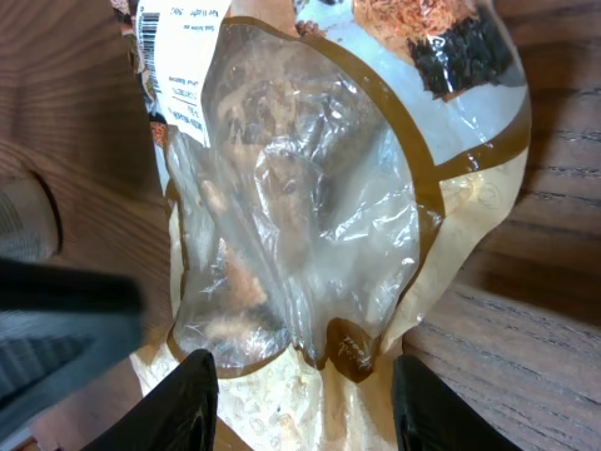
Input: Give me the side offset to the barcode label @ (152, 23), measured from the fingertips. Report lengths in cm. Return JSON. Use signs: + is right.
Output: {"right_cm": -4.9}
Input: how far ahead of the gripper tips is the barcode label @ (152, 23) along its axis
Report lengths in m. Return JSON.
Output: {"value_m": 0.064}
